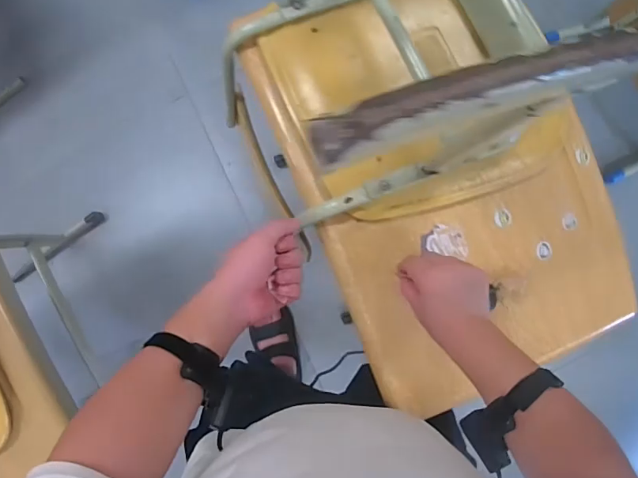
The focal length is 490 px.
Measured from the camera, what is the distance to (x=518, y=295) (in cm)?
59.4

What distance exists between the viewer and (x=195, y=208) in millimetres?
1347

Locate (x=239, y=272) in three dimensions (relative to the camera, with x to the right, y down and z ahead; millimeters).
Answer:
(-79, 33, 479)

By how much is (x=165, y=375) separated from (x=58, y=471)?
0.133m

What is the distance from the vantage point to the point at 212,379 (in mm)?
432

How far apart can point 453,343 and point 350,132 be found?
1.165 ft

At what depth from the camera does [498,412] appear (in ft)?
1.371

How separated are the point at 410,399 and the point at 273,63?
462 millimetres

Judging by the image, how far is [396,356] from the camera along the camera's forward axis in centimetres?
60.0

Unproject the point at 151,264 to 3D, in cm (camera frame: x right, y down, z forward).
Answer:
(-46.6, 6.5, 130.2)

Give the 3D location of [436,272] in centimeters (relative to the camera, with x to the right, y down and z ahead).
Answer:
(12.5, 3.3, 50.7)

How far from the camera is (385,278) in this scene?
23.45 inches

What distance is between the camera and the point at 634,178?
143.8 cm

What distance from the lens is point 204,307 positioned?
0.445 metres

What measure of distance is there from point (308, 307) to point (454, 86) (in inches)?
49.05

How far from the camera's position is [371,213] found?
0.590m
